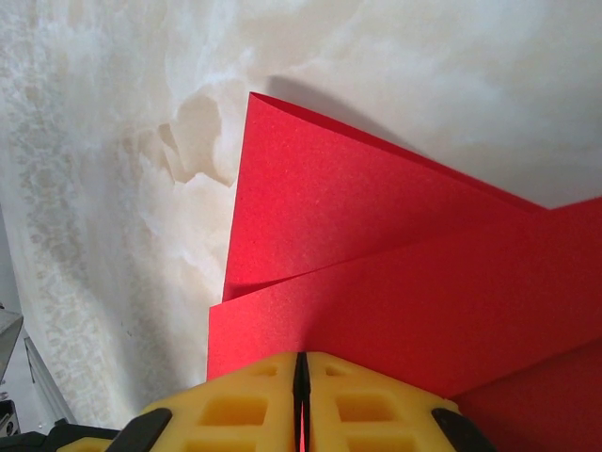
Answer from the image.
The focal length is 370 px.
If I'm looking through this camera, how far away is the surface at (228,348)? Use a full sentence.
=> The camera's distance to the surface at (228,348) comes out to 11.7 cm.
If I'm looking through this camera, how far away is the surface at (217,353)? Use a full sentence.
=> The camera's distance to the surface at (217,353) comes out to 12.2 cm.
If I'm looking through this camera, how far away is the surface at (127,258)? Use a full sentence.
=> The camera's distance to the surface at (127,258) comes out to 18.1 cm.
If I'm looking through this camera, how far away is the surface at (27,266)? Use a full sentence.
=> The camera's distance to the surface at (27,266) comes out to 41.9 cm.
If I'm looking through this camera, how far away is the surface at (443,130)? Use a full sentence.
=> The camera's distance to the surface at (443,130) comes out to 6.2 cm.
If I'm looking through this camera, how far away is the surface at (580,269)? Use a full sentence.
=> The camera's distance to the surface at (580,269) comes out to 5.0 cm.
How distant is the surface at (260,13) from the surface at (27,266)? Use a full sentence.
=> The Euclidean distance from the surface at (27,266) to the surface at (260,13) measures 45.9 cm.
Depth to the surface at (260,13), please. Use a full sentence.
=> The range from the camera to the surface at (260,13) is 8.7 cm.
